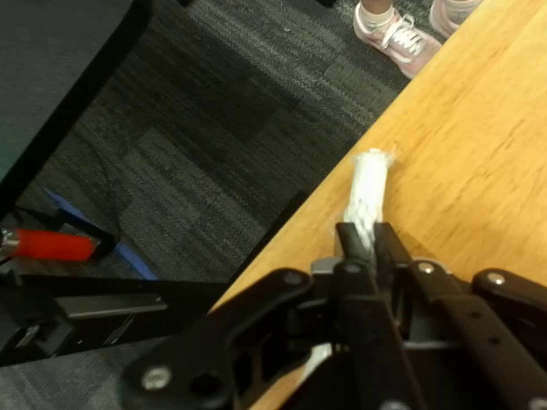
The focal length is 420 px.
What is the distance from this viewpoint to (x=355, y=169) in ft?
0.60

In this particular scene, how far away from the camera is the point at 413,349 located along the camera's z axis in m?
0.09

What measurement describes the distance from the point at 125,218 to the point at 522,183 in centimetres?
107.0

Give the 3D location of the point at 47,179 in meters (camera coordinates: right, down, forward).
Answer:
(-0.631, -0.071, 1.200)

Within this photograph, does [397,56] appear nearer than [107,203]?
Yes

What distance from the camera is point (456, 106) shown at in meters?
0.18

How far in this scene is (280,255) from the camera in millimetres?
194

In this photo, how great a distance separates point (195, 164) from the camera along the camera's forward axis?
1.08m

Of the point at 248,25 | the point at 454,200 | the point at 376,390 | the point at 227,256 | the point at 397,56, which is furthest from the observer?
the point at 248,25

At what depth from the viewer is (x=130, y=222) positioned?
1.11 m

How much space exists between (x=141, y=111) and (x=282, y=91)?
0.40 meters

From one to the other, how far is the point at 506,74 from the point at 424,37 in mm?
814

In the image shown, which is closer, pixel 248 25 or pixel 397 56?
pixel 397 56

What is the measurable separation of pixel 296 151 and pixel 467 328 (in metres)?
0.93

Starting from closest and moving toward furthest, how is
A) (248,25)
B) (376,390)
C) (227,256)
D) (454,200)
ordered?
(376,390) → (454,200) → (227,256) → (248,25)

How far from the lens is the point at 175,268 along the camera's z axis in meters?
1.05

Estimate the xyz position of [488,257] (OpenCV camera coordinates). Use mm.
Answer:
(88, 21, 168)

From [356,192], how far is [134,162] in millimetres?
1044

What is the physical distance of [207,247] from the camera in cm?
103.5

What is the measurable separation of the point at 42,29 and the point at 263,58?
35.71 inches

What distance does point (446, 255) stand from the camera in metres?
0.17

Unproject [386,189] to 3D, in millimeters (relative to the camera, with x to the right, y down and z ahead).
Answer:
(50, -7, 183)

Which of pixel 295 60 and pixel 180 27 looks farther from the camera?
pixel 180 27
